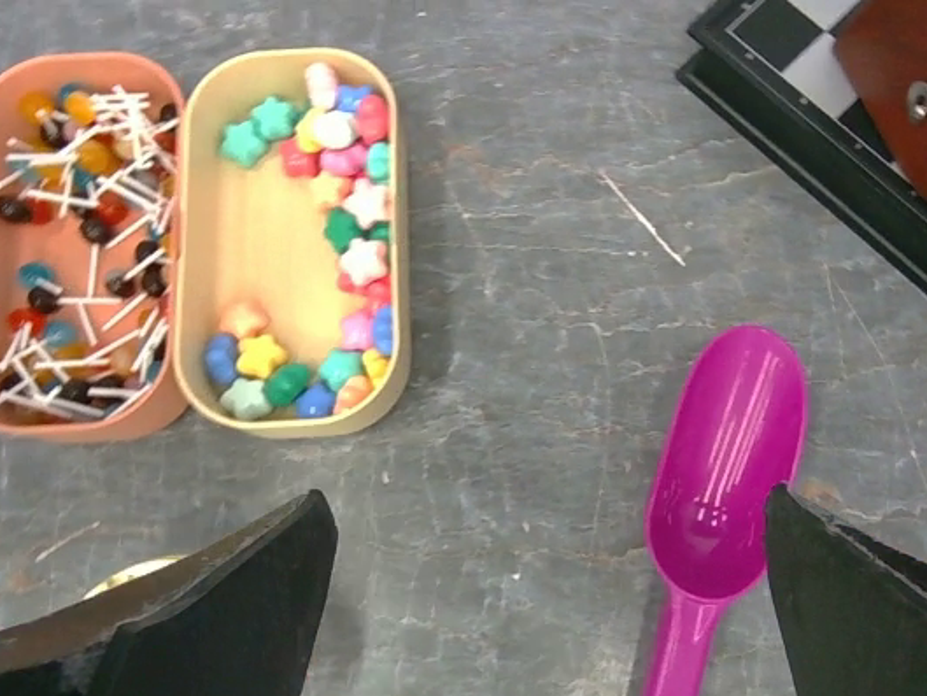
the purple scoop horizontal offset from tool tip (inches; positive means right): +3.2
